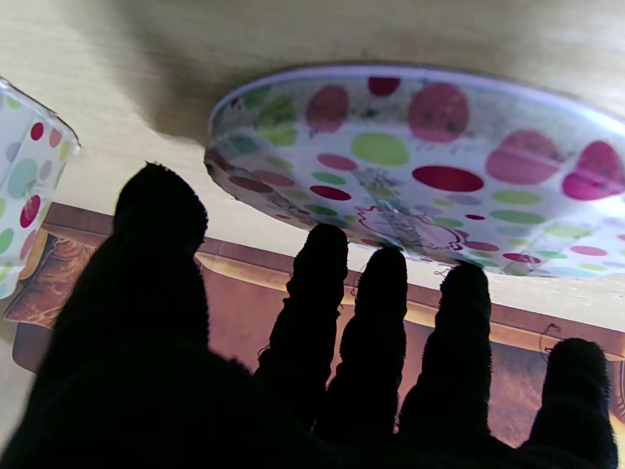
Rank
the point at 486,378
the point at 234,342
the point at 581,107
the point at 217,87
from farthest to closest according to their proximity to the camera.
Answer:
the point at 234,342
the point at 486,378
the point at 217,87
the point at 581,107

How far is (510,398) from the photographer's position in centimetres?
54.4

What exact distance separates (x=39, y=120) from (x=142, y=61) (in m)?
0.072

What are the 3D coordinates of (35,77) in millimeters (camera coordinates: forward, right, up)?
(100, -78, 44)

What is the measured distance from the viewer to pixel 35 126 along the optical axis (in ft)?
0.396

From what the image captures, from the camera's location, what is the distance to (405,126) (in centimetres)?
5.9

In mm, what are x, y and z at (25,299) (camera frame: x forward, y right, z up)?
(754, -610, -139)

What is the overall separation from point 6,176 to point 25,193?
10 mm

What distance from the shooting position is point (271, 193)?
0.368 feet

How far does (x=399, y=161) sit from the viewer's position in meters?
0.069

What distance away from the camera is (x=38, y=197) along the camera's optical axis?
13.4 centimetres

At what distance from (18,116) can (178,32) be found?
0.087 meters

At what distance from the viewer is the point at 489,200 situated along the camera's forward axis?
0.074m

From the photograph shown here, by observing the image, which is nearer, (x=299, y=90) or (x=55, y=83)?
(x=299, y=90)

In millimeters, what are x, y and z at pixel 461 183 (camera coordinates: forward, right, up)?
(71, 30, 10)

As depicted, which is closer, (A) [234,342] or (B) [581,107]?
(B) [581,107]

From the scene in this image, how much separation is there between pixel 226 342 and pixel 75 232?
0.433m

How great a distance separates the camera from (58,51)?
82 mm

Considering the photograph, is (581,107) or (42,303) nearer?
(581,107)

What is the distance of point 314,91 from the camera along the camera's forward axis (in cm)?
6.5

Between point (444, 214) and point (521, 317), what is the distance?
22.65 inches

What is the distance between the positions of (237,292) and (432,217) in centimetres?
64.1

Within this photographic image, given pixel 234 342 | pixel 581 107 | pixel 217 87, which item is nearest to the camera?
pixel 581 107
